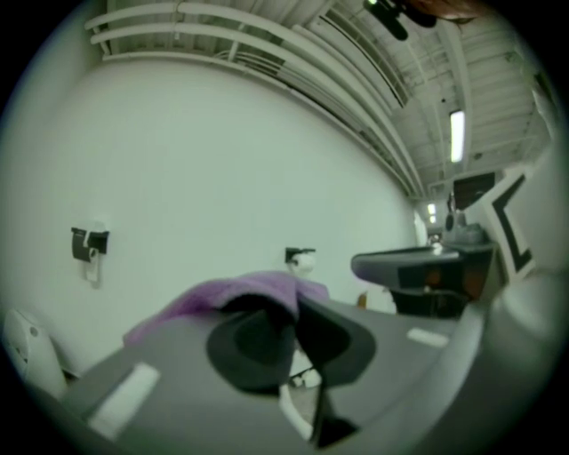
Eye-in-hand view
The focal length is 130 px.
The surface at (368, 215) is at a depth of 1306 millimeters.
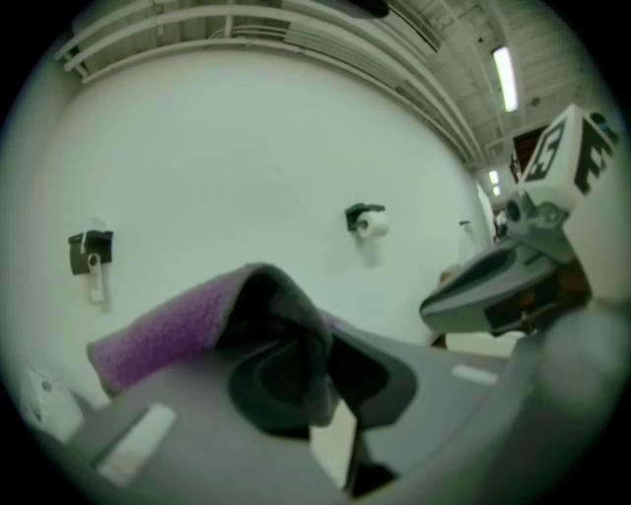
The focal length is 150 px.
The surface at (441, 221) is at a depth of 1032 millimeters.
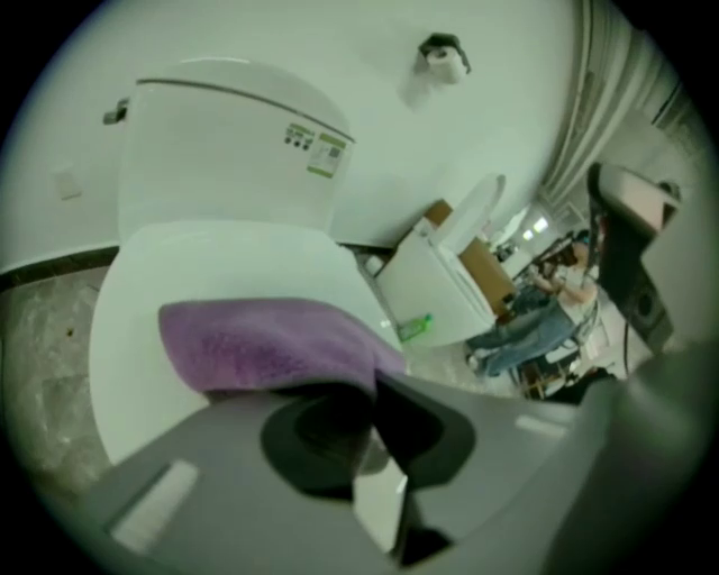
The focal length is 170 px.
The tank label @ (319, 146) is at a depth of 235 millimeters.
